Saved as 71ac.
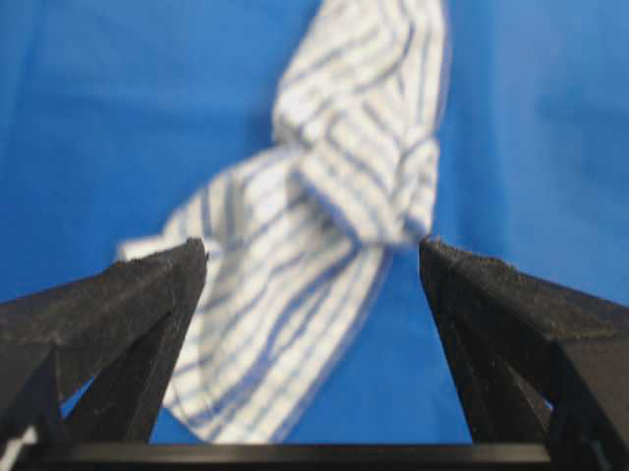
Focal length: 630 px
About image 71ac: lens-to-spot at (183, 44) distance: 0.433 m.
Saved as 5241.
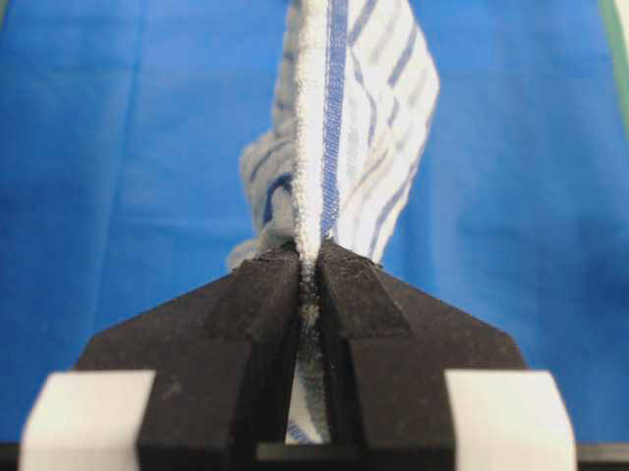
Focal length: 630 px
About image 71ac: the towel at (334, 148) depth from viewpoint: 0.376 m.
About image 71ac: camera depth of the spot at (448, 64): 0.432 m.
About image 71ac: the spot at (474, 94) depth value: 0.424 m.
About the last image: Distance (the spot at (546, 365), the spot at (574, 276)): 0.096 m.
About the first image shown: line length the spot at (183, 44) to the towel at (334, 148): 0.142 m.
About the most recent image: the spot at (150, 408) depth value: 0.075 m.
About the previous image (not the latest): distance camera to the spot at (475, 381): 0.130 m.
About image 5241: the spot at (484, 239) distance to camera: 0.611 m.
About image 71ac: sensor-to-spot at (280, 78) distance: 0.427 m.
